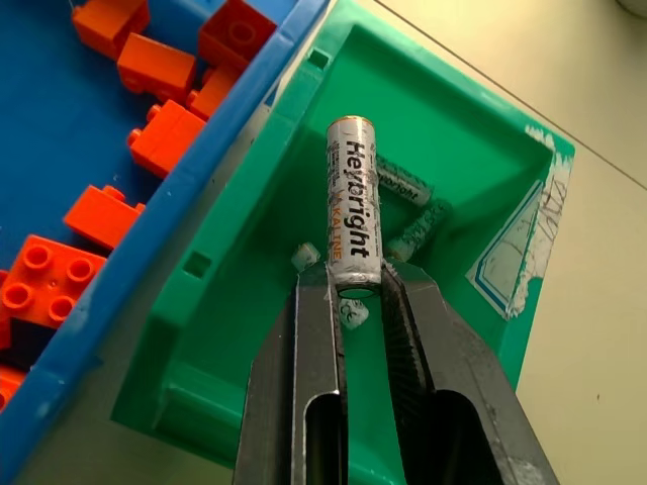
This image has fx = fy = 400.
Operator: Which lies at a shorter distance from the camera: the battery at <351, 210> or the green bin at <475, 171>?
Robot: The battery.
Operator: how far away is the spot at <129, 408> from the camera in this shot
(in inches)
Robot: Approx. 4.8 inches.
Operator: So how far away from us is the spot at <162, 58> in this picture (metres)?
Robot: Approx. 0.184 metres.
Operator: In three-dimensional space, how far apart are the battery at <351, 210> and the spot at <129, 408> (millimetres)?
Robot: Approx. 91 millimetres.
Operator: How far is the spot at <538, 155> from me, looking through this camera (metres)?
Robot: Approx. 0.172 metres.
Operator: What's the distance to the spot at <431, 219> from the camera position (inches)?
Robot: Approx. 8.5 inches.
